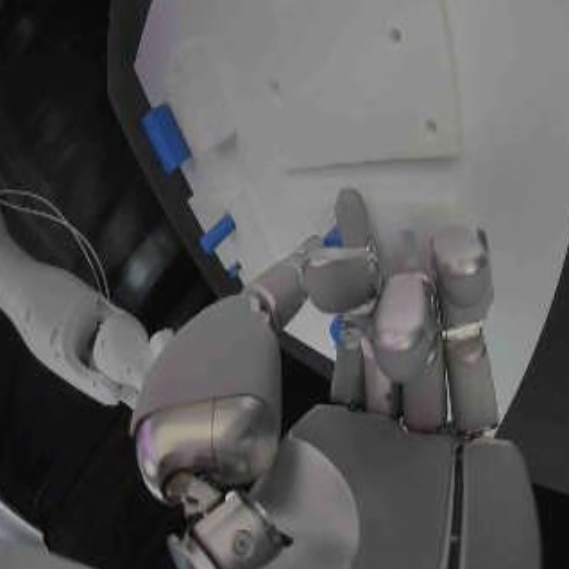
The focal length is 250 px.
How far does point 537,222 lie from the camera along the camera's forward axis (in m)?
0.061

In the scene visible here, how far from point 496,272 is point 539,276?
0.022m

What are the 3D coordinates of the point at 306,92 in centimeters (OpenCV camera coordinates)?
(0.8, -7.3, 10.1)

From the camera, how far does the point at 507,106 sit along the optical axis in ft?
0.164

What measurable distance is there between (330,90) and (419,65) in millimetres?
42

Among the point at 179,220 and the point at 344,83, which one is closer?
the point at 344,83

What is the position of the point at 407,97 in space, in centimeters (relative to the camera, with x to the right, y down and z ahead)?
(4.3, -5.6, 7.1)

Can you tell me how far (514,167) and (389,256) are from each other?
7.5 centimetres

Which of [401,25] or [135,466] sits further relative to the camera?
[135,466]

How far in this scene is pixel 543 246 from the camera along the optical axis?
63mm

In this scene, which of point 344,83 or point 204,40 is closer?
point 344,83

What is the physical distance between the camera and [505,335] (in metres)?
0.101

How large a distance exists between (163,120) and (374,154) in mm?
227

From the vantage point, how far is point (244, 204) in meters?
0.211

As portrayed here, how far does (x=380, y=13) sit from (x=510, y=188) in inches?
2.89

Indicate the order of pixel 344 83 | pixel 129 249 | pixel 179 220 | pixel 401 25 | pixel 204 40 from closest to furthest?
pixel 401 25, pixel 344 83, pixel 204 40, pixel 179 220, pixel 129 249

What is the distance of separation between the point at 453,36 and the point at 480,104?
22mm

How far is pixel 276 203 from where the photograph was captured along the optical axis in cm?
18.4

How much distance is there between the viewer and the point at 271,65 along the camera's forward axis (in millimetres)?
108

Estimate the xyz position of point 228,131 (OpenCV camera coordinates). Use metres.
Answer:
(-0.044, -0.088, 0.163)

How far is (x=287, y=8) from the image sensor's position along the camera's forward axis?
0.079 m

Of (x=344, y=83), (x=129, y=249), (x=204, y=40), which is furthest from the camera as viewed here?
(x=129, y=249)

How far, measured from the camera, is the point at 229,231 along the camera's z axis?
231mm
